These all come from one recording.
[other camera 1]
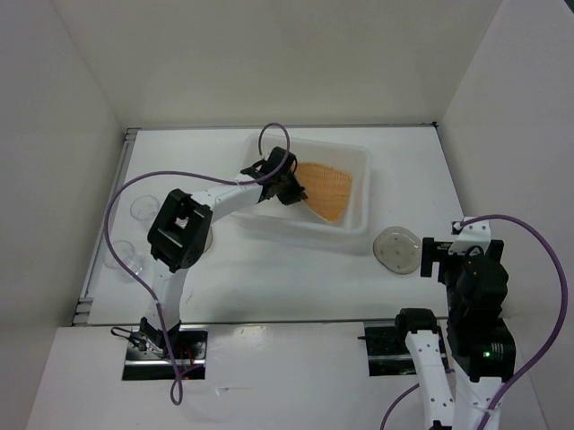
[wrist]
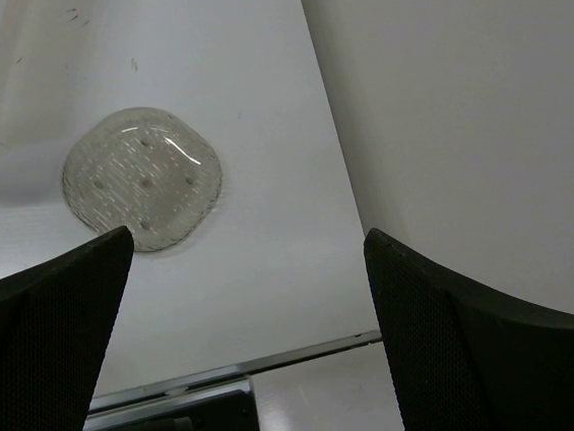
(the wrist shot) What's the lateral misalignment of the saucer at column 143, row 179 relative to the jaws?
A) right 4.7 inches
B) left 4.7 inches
B
